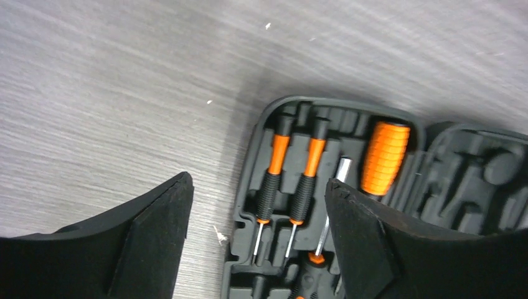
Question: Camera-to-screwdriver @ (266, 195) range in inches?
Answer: 8.6 inches

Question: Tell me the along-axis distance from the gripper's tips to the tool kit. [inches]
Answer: 2.7 inches

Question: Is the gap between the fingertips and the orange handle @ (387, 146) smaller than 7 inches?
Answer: yes

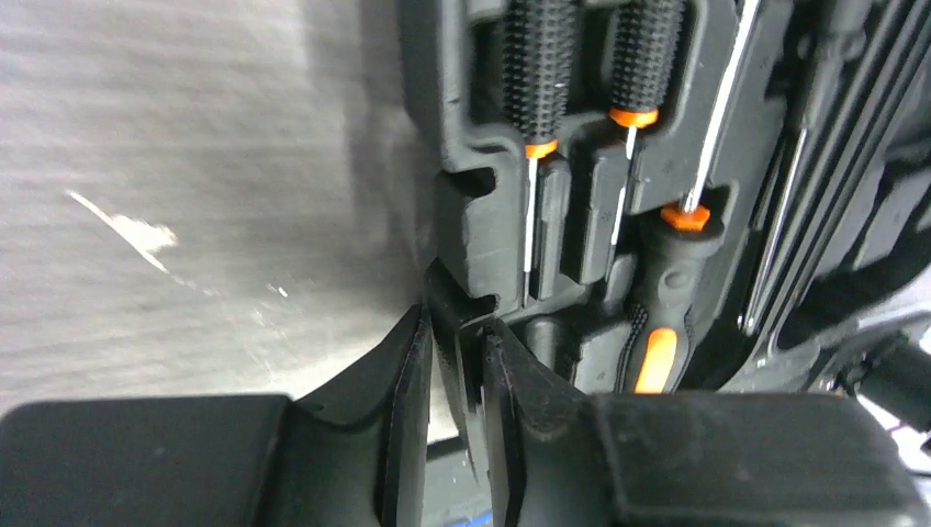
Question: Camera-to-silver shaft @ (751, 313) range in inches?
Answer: 7.6 inches

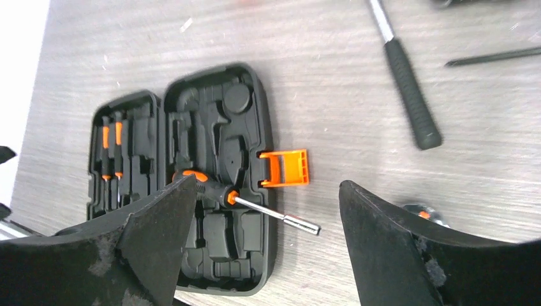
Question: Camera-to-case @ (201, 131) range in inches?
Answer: 13.6 inches

